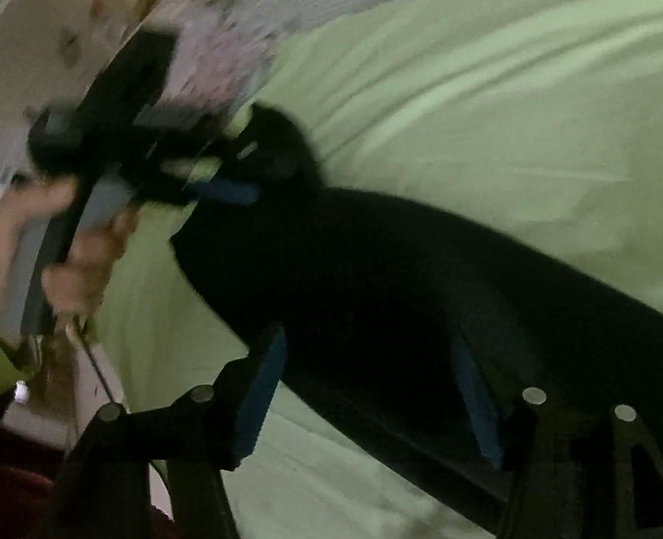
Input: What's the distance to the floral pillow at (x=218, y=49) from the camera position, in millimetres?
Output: About 519 mm.
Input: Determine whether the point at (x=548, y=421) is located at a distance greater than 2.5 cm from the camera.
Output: Yes
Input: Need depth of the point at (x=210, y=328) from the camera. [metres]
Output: It's roughly 0.327 m from the lens.
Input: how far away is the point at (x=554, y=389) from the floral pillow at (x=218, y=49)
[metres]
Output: My estimate is 0.698 m.
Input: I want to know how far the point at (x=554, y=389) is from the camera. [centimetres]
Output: 11.7 cm or so.
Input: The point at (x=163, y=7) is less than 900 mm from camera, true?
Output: Yes
